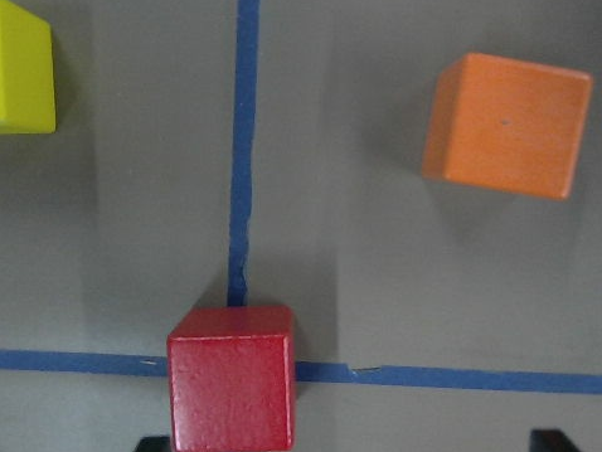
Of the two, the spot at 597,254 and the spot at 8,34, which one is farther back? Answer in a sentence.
The spot at 597,254, it's more distant.
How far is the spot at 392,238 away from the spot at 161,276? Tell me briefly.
About 9.8cm, straight-line.
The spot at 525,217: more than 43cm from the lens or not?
Nope.
